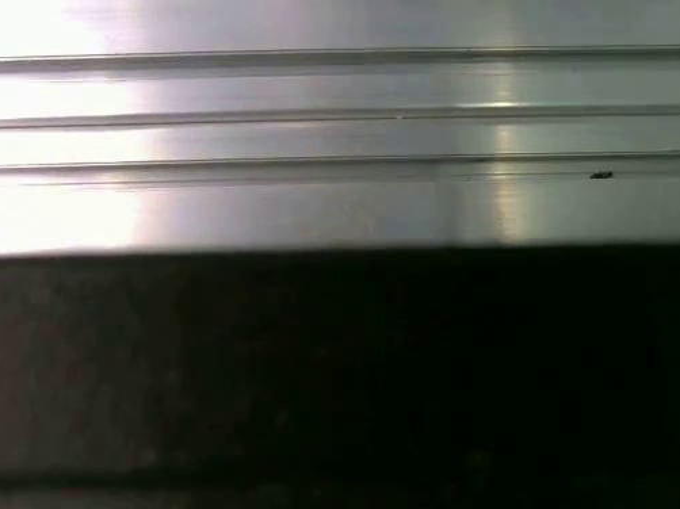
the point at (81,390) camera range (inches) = 5.1
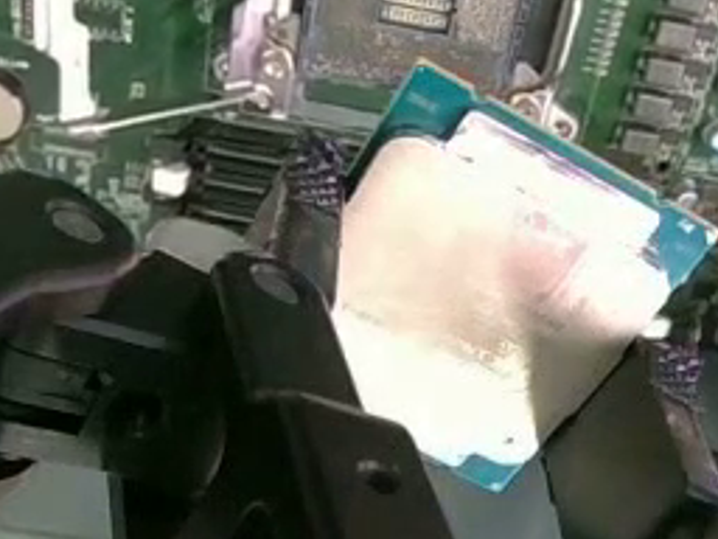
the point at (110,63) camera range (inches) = 12.4
